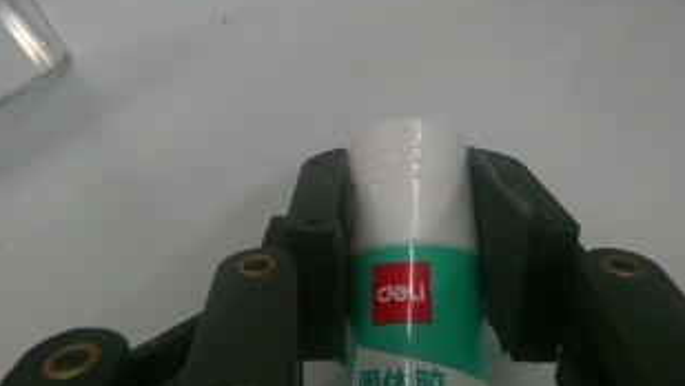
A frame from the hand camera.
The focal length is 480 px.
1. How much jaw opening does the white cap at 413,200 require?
A gripper closing on the white cap at 413,200 needs an opening of about 21 millimeters.
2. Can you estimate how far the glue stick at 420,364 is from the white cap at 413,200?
Between the white cap at 413,200 and the glue stick at 420,364, the distance is 26 millimeters.
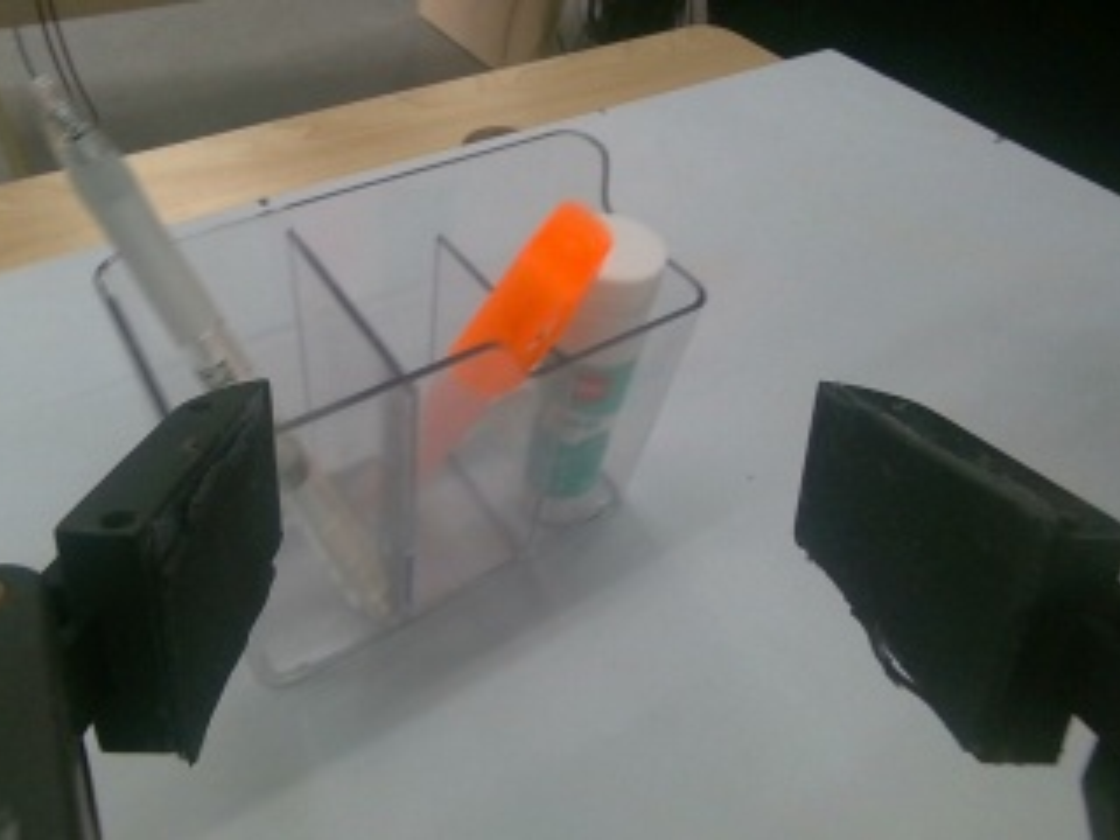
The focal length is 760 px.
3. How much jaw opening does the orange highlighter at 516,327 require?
A gripper closing on the orange highlighter at 516,327 needs an opening of about 15 millimeters.
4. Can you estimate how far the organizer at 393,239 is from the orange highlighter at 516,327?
Between the orange highlighter at 516,327 and the organizer at 393,239, the distance is 60 millimeters.
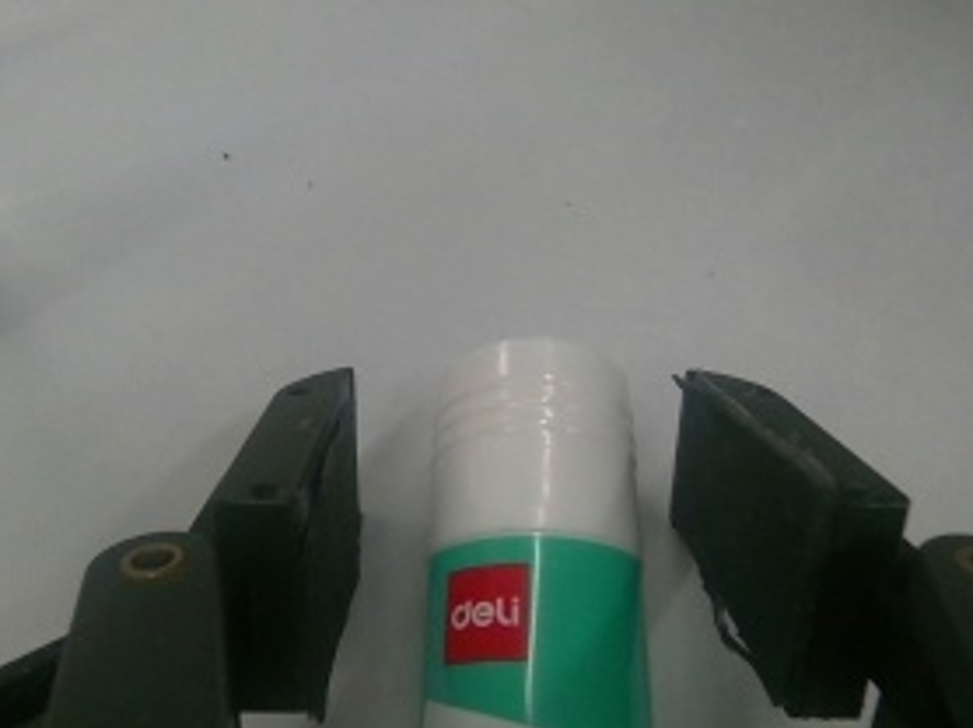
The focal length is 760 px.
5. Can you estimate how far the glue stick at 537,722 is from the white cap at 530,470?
Between the white cap at 530,470 and the glue stick at 537,722, the distance is 26 millimeters.
